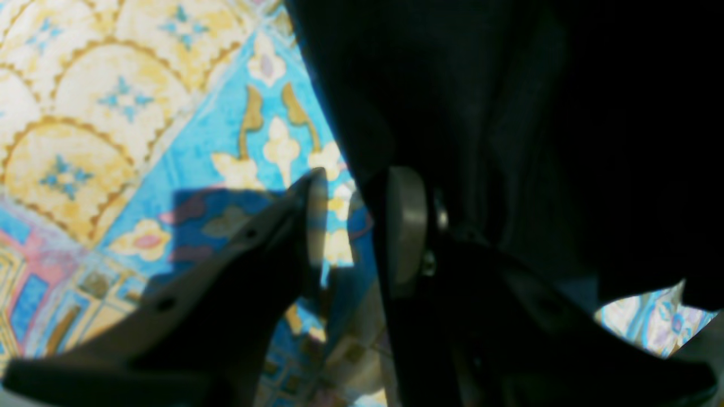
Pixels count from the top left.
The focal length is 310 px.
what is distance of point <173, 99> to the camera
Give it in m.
Around 0.097 m.
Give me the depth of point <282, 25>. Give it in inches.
That's 4.2 in.
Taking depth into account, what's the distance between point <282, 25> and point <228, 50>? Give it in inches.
I'd say 0.8 in.
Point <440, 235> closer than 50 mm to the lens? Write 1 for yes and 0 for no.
0
